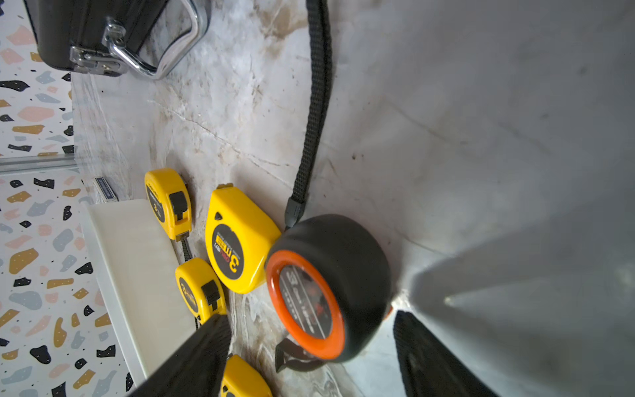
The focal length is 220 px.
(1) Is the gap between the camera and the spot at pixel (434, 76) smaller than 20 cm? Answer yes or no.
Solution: Yes.
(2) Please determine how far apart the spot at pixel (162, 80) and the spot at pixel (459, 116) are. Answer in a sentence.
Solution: From the spot at pixel (162, 80) to the spot at pixel (459, 116) it is 0.244 m.
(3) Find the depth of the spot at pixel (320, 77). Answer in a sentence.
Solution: The spot at pixel (320, 77) appears at a camera distance of 0.101 m.
